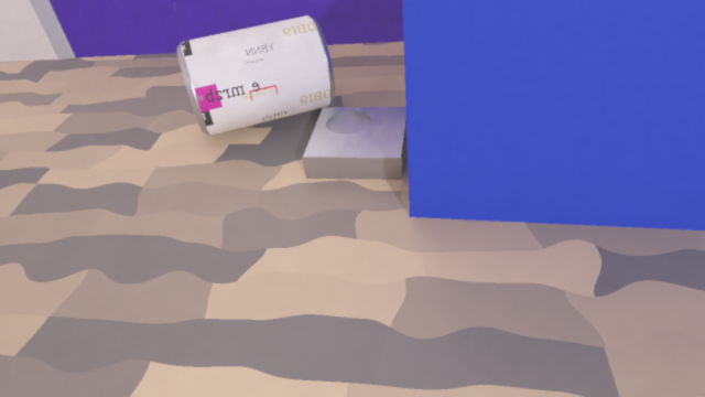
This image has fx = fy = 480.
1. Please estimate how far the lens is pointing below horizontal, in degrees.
38 deg
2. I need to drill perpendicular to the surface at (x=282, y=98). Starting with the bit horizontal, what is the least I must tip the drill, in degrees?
12 deg
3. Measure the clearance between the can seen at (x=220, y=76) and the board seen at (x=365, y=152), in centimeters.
1 centimeter
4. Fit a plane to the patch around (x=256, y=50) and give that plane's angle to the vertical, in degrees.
53 deg
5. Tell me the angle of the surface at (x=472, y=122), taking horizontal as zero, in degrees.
90 deg
